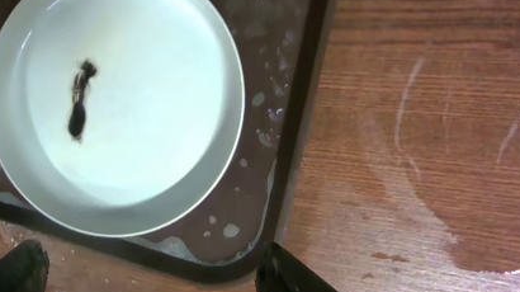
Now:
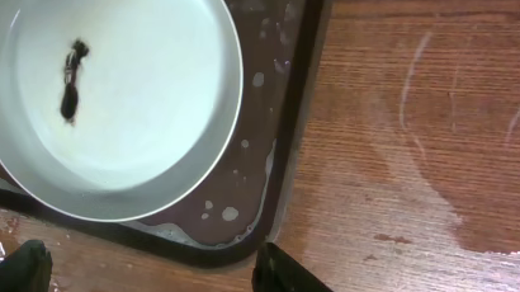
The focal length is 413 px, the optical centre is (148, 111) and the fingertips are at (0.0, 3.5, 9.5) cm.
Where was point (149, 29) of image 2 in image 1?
[154, 53]
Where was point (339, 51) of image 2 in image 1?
[336, 75]
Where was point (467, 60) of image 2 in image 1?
[458, 85]
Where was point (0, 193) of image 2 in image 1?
[7, 208]
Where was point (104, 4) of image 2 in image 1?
[112, 27]
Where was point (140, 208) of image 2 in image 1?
[143, 224]
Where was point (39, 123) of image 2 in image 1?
[47, 140]
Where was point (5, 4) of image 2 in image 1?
[17, 25]
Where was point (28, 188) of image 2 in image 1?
[34, 202]
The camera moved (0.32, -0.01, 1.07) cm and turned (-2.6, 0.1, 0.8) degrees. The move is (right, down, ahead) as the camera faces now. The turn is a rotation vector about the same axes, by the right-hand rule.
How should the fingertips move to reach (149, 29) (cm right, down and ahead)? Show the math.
Same point in image 1: (154, 53)
Lens distortion: small
Without the rotation = (154, 53) rotated by (2.6, -0.1, -0.8) degrees = (152, 34)
Shift in y = 34 − 29 = 5 px, too small to triangulate
Depth by eye ≈ 27.1 cm
Right of the camera = (x − centre x) × depth ÷ focal length = (149 − 148) × 27.1 ÷ 413 = 0.1 cm
Down from the camera = (y − centre y) × depth ÷ focal length = (29 − 111) × 27.1 ÷ 413 = -5.4 cm
From the fingertips = (right, down, depth) − fingertips = (0.1, -5.4, 27.1) − (0.0, 3.5, 9.5) = (0.1, -8.9, 17.6) cm
Between the fingers? no
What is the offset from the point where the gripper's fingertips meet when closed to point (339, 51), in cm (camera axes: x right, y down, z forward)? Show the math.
Same point in image 1: (336, 75)
Lens distortion: small
Without the rotation = (336, 75) rotated by (2.6, -0.1, -0.8) degrees = (335, 53)
Shift in x = 335 − 339 = -4 px, too small to triangulate
Depth by eye ≈ 24.2 cm
Right of the camera = (x − centre x) × depth ÷ focal length = (339 − 148) × 24.2 ÷ 413 = 11.2 cm
Down from the camera = (y − centre y) × depth ÷ focal length = (51 − 111) × 24.2 ÷ 413 = -3.5 cm
From the fingertips = (right, down, depth) − fingertips = (11.2, -3.5, 24.2) − (0.0, 3.5, 9.5) = (11.2, -7.0, 14.7) cm
Between the fingers? no
